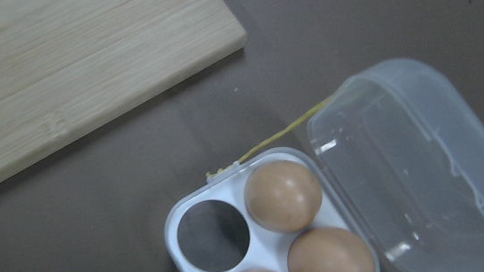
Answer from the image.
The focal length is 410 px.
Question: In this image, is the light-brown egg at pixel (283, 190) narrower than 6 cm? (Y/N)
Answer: Y

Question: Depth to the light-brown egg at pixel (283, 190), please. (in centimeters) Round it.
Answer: approximately 22 cm

